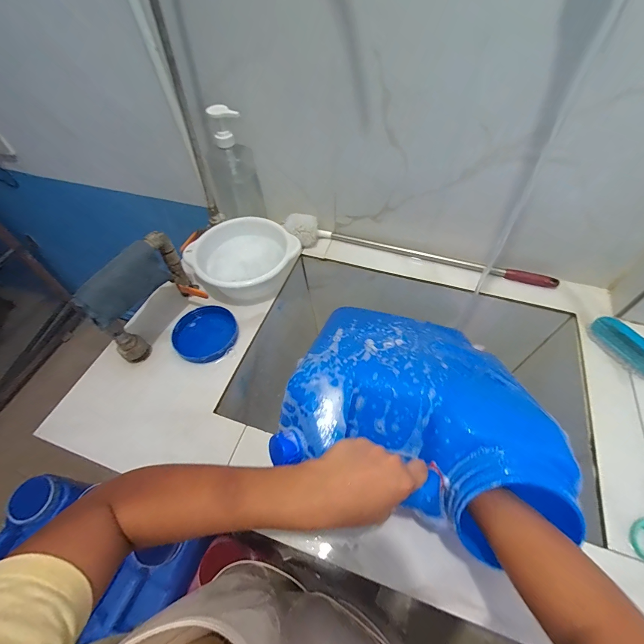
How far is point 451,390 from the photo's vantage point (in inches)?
14.89

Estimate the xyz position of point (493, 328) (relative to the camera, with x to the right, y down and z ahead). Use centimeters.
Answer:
(39.6, 1.4, 74.5)

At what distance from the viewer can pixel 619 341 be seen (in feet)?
1.86

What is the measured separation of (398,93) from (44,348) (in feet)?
6.13

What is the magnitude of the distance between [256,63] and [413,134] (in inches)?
11.82

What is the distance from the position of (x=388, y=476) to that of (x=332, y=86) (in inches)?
24.12

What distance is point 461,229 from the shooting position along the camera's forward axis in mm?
639

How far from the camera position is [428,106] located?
54.1 cm

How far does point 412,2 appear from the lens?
465 millimetres

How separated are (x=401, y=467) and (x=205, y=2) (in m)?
0.74

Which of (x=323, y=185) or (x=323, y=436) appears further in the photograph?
(x=323, y=185)

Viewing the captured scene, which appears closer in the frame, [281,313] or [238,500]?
[238,500]

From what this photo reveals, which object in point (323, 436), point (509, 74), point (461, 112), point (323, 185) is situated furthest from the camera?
point (323, 185)

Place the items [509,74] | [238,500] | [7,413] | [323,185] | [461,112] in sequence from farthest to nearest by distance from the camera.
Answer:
[7,413] → [323,185] → [461,112] → [509,74] → [238,500]

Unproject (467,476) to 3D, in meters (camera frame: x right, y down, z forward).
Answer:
(0.150, 0.160, 0.332)

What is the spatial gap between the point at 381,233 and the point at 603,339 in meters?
0.47

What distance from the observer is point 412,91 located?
53.5 cm

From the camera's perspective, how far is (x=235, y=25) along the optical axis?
532mm

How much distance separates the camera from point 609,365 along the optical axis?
0.57m

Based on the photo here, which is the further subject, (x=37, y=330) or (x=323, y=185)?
(x=37, y=330)

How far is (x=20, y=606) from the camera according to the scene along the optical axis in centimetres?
19.8

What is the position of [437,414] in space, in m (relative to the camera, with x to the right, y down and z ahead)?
(0.130, 0.104, 0.362)

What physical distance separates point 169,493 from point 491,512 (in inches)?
11.91
